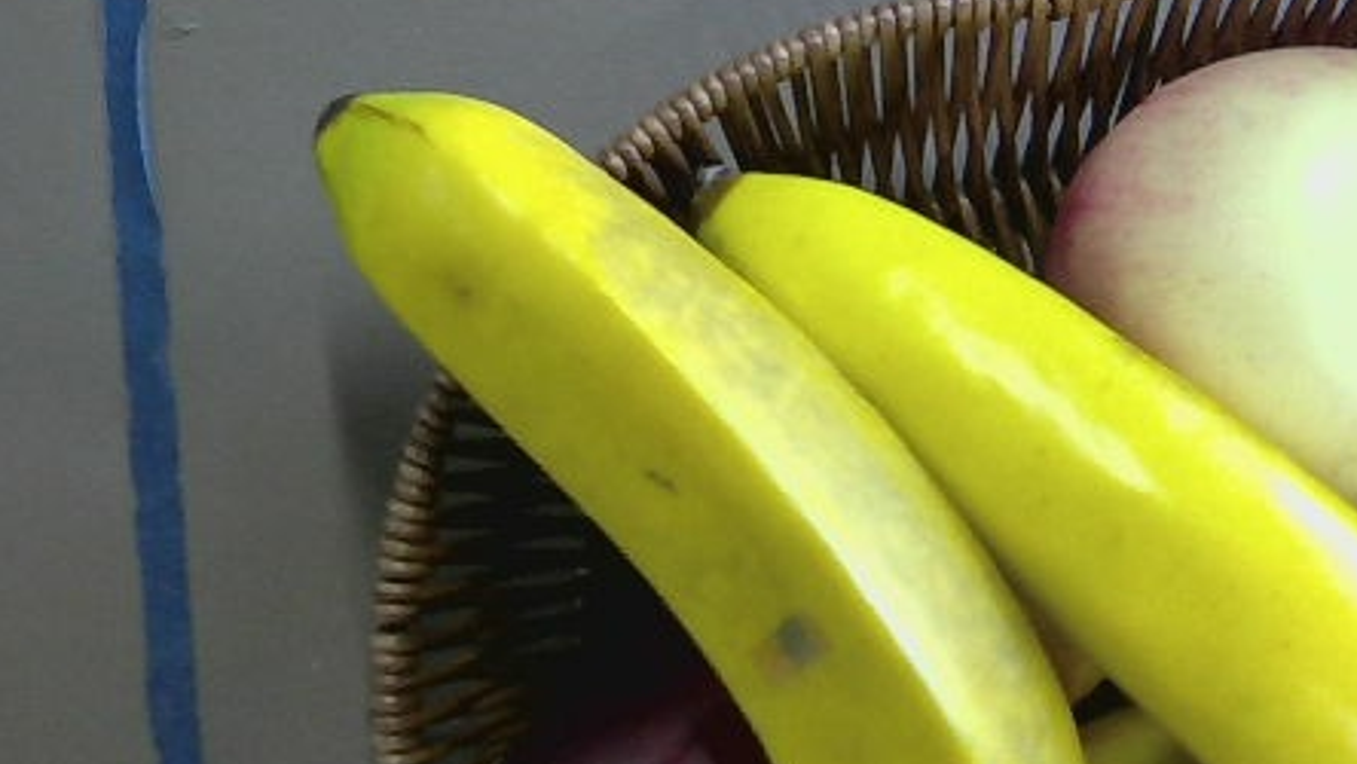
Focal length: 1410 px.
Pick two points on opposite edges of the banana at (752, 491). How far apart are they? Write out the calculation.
Real size ≈ 4.1 cm
Edge pixels: (641, 571), (870, 407)
Size in the image = √((870 - 641)² + (571 - 407)²) = 282 px
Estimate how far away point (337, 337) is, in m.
0.29
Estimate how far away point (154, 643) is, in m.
0.28
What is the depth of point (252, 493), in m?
0.28
